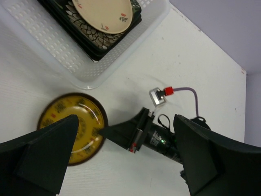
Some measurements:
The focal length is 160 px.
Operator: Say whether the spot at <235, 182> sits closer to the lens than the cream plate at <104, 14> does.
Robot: yes
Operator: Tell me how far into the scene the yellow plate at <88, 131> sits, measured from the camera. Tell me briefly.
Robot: The camera is 34.5 cm from the yellow plate at <88, 131>.
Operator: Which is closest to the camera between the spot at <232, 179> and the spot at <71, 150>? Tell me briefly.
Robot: The spot at <232, 179> is the nearer one.
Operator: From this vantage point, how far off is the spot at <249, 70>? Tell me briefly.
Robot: 87.7 cm, roughly.
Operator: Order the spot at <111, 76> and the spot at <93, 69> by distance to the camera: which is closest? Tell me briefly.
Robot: The spot at <93, 69> is closest.
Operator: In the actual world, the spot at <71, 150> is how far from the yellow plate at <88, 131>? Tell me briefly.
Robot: I get 21.8 cm.
